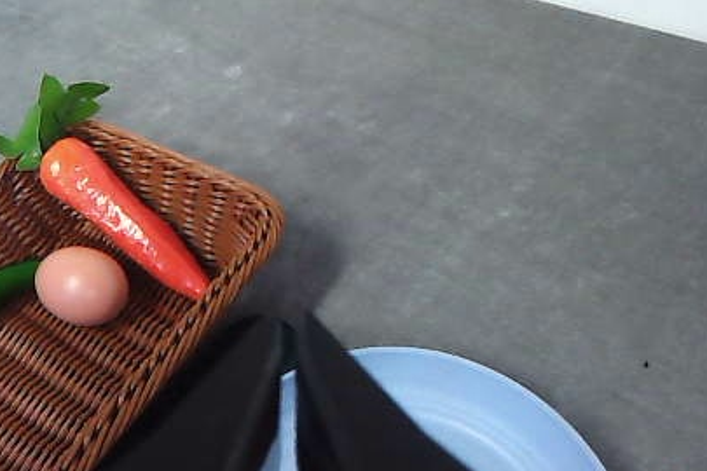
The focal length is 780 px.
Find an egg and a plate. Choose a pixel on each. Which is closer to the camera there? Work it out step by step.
Egg: at (79, 281), depth ≈ 44.0 cm
Plate: at (473, 410), depth ≈ 38.6 cm
Comparison: 38.6 < 44.0
Closer to the camera: plate
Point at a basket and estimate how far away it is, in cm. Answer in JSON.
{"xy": [23, 412], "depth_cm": 42.7}
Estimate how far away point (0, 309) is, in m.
0.47
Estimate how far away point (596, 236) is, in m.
0.48
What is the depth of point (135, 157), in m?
0.49
